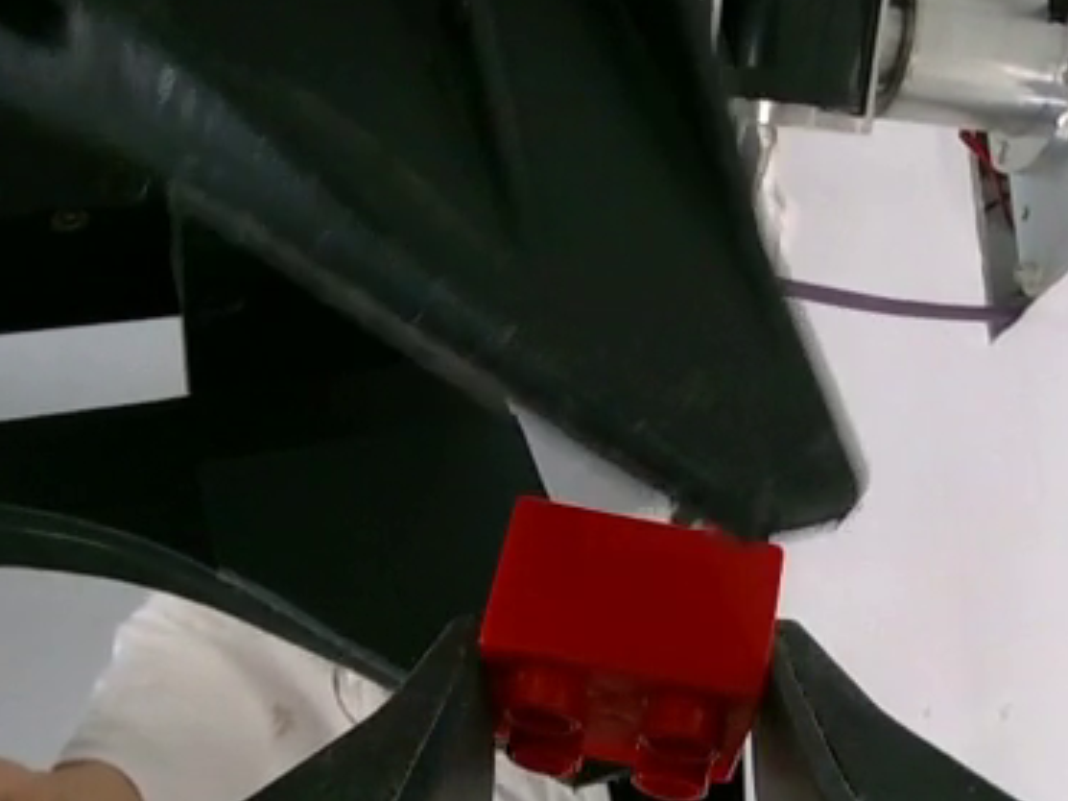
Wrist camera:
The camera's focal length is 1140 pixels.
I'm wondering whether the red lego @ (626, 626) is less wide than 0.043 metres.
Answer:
yes
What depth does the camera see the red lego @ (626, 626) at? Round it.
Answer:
Looks like 13 centimetres.
